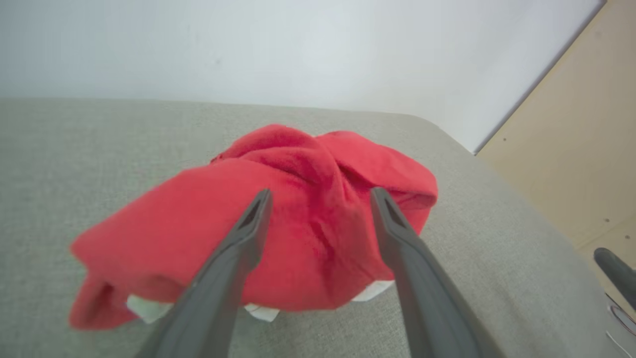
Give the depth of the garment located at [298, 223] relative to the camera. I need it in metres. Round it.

0.12m.

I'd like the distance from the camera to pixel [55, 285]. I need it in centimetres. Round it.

12cm.

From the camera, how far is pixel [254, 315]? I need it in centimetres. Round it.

15cm.

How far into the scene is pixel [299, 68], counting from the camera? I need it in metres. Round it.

0.52m.

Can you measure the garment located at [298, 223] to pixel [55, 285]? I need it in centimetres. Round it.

14cm.

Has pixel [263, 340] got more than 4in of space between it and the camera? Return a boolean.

True

